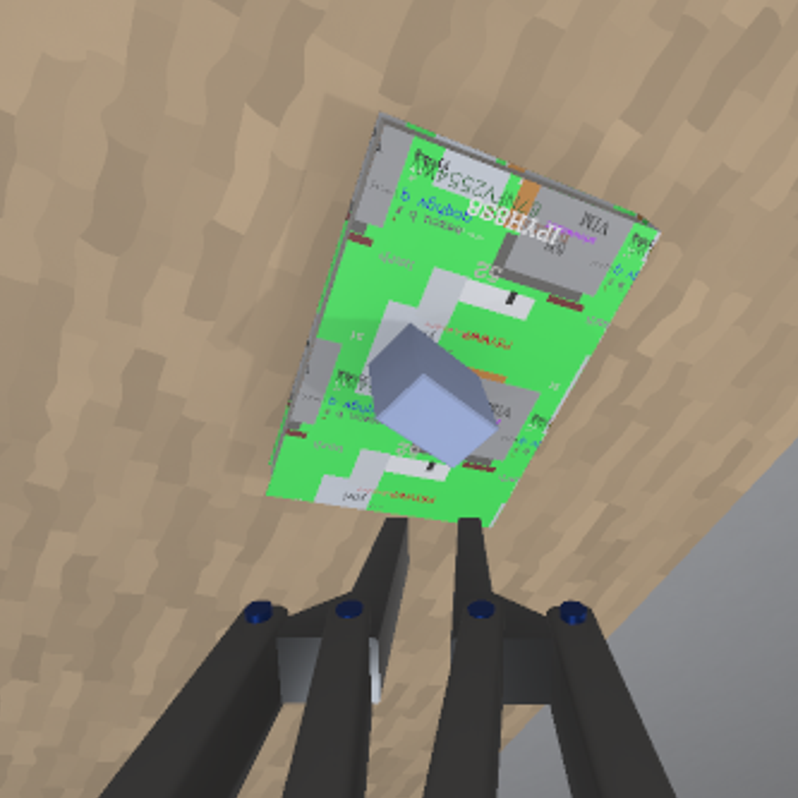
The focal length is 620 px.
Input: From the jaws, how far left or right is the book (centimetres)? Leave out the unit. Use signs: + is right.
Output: 1.0
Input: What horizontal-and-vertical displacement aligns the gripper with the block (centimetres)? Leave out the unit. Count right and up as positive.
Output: (-1.1, 0.0)
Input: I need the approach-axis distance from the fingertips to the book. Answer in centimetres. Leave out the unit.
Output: 18.5
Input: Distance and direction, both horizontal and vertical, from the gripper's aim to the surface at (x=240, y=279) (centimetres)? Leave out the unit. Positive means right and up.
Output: (-10.9, 5.1)
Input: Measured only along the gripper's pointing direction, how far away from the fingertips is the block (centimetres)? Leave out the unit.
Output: 14.2
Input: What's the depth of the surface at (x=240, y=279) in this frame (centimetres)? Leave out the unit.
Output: 31.5
